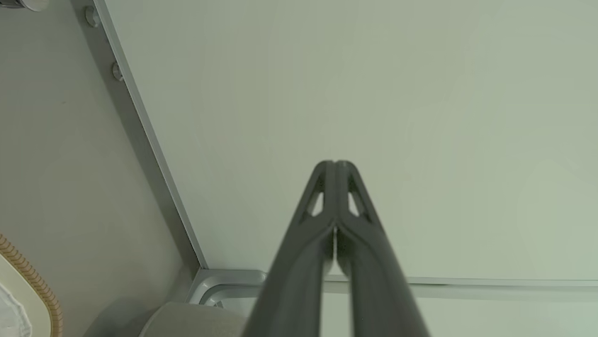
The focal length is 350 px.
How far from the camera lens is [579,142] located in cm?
56.2

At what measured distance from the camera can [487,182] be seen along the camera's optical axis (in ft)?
2.16

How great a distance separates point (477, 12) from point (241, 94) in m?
0.41

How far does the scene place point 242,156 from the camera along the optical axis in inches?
28.35

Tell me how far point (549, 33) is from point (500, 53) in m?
0.07

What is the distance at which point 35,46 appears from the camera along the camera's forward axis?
21.39 inches

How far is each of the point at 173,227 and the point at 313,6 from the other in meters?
0.68

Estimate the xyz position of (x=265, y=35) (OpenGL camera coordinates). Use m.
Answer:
(-0.054, 0.218, -0.561)

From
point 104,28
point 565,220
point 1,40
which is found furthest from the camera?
point 565,220

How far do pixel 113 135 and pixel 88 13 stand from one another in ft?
0.76

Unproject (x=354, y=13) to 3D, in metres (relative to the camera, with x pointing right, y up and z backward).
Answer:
(0.087, 0.239, -0.516)

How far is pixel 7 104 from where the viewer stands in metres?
0.51

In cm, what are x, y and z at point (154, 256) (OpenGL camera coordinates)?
(-34.2, -20.9, -85.9)

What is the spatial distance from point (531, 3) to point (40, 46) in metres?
0.75

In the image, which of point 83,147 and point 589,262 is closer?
point 83,147

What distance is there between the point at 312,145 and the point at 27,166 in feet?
1.51

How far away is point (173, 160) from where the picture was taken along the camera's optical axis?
757 millimetres

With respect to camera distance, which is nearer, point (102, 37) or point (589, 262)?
point (102, 37)

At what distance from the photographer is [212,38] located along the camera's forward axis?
578mm

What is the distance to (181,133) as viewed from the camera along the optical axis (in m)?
0.71

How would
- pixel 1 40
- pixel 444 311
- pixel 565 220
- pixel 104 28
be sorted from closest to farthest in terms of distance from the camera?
1. pixel 1 40
2. pixel 104 28
3. pixel 565 220
4. pixel 444 311

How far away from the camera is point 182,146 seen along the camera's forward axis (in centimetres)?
72.9
